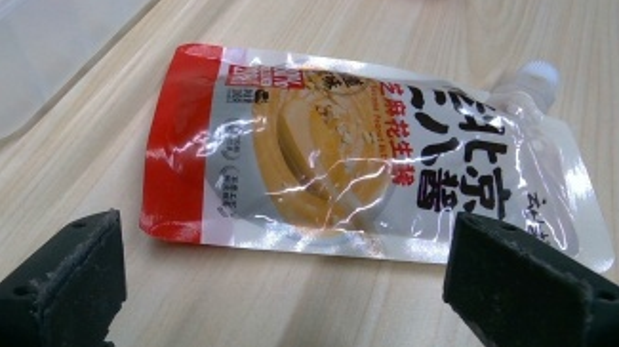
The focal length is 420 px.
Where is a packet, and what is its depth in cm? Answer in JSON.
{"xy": [320, 155], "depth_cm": 13.9}
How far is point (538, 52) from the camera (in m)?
0.20
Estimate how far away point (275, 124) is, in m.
0.14
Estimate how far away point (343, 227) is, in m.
0.14
